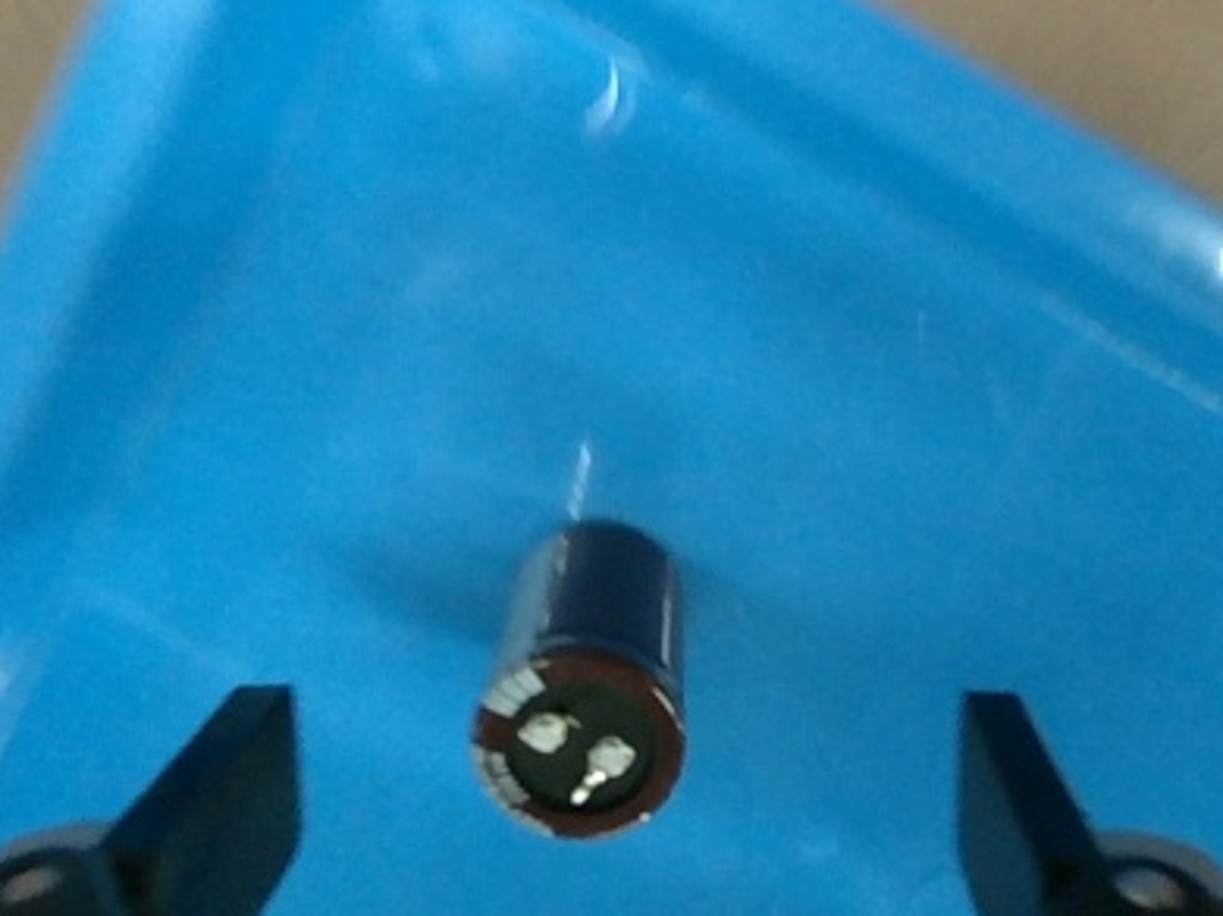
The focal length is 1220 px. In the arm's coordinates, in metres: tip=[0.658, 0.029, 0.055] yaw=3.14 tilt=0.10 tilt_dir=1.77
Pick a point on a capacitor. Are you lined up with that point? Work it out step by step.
Capacitor: pixel (578, 741)
Where the gripper would land: (628, 744)
Error right in the picture ≈ -0.007 m
Error up in the picture ≈ 0.000 m
Picture right, in the arm's axes = (cos(yaw), sin(yaw)) = (cos(3.14), sin(3.14)) = (-1.000, 0.002)
Picture up, in the arm's axes = (-sin(yaw), cos(yaw)) = (-0.002, -1.000)
Move = error right × picture right + error up × picture up = -0.007 × (-1.000, 0.002) + 0.000 × (-0.002, -1.000) = (0.007, 0.000) m
New position = tip + move = (0.658, 0.029) + (0.007, 0.000) = (0.665, 0.029) m
Length of the move = √(0.007² + 0.000²) = 0.007 m
Lined up (within 0.02 m)? 0.007 < 0.02, so yes
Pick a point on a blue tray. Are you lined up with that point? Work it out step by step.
Blue tray: pixel (475, 202)
Where the gripper would land: (628, 744)
Error right in the picture ≈ -0.024 m
Error up in the picture ≈ 0.072 m
Picture right, in the arm's axes = (cos(yaw), sin(yaw)) = (cos(3.14), sin(3.14)) = (-1.000, 0.002)
Picture up, in the arm's axes = (-sin(yaw), cos(yaw)) = (-0.002, -1.000)
Move = error right × picture right + error up × picture up = -0.024 × (-1.000, 0.002) + 0.072 × (-0.002, -1.000) = (0.024, -0.072) m
New position = tip + move = (0.658, 0.029) + (0.024, -0.072) = (0.682, -0.043) m
Length of the move = √(0.024² + (-0.072)²) = 0.076 m
Lined up (within 0.02 m)? 0.076 ≥ 0.02, so no
